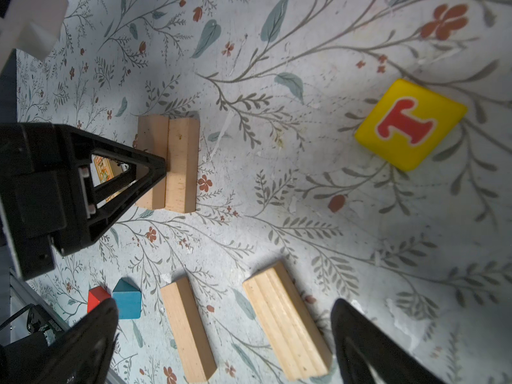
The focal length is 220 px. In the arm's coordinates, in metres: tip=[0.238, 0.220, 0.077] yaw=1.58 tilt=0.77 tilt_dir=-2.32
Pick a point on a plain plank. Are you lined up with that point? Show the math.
Plain plank: pixel (188, 328)
Where the gripper would land, going straight down: (270, 273)
Offset right in the image ~ -0.075 m
Offset up in the image ~ -0.057 m
Image right, in the arm's axes = (cos(yaw), sin(yaw)) = (cos(1.58), sin(1.58)) = (-0.009, 1.000)
Image up, in the arm's axes = (-sin(yaw), cos(yaw)) = (-1.000, -0.009)
Move = offset right * image right + offset up * image up = -0.075 * (-0.009, 1.000) + (-0.057) * (-1.000, -0.009) = (0.058, -0.074) m
New position = tip + move = (0.238, 0.220) + (0.058, -0.074) = (0.296, 0.146) m
Length of the move = sqrt(0.058**2 + (-0.074)**2) = 0.094 m
Lined up (within 0.02 m)? 0.094 >= 0.02, so no
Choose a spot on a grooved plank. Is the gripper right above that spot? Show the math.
Grooved plank: pixel (286, 319)
Where the gripper would land, going straight down: (270, 273)
Offset right in the image ~ 0.010 m
Offset up in the image ~ -0.025 m
Image right, in the arm's axes = (cos(yaw), sin(yaw)) = (cos(1.58), sin(1.58)) = (-0.009, 1.000)
Image up, in the arm's axes = (-sin(yaw), cos(yaw)) = (-1.000, -0.009)
Move = offset right * image right + offset up * image up = 0.010 * (-0.009, 1.000) + (-0.025) * (-1.000, -0.009) = (0.025, 0.010) m
New position = tip + move = (0.238, 0.220) + (0.025, 0.010) = (0.263, 0.230) m
Length of the move = sqrt(0.025**2 + 0.010**2) = 0.027 m
Lined up (within 0.02 m)? 0.027 >= 0.02, so no
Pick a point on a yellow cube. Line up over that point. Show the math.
Yellow cube: pixel (411, 125)
Where the gripper would land, going straight down: (270, 273)
Offset right in the image ~ 0.070 m
Offset up in the image ~ 0.075 m
Image right, in the arm's axes = (cos(yaw), sin(yaw)) = (cos(1.58), sin(1.58)) = (-0.009, 1.000)
Image up, in the arm's axes = (-sin(yaw), cos(yaw)) = (-1.000, -0.009)
Move = offset right * image right + offset up * image up = 0.070 * (-0.009, 1.000) + 0.075 * (-1.000, -0.009) = (-0.076, 0.069) m
New position = tip + move = (0.238, 0.220) + (-0.076, 0.069) = (0.162, 0.289) m
Length of the move = sqrt((-0.076)**2 + 0.069**2) = 0.103 m
Already lined up (within 0.02 m)? 0.103 >= 0.02, so no
